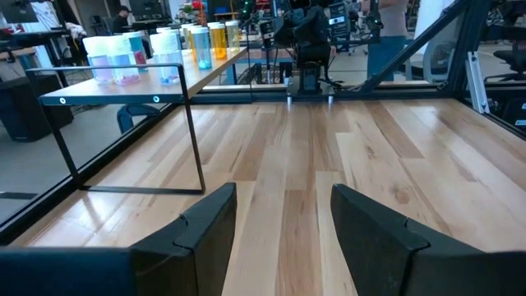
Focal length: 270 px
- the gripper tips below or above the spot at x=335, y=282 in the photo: above
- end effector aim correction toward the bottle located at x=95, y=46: 237mm left; 66mm up
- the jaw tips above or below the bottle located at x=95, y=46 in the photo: below
